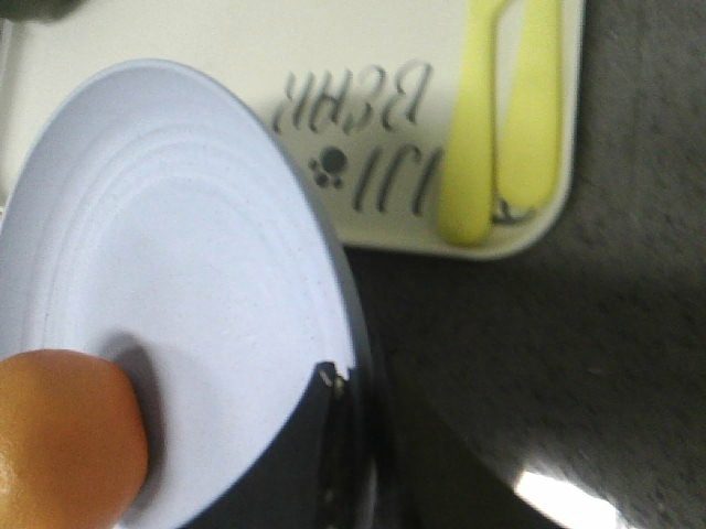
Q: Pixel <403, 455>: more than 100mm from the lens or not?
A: No
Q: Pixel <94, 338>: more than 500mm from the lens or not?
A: No
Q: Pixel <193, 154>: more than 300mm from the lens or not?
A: No
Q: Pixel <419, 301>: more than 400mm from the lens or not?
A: No
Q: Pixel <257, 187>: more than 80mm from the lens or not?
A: Yes
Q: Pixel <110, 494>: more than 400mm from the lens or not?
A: No
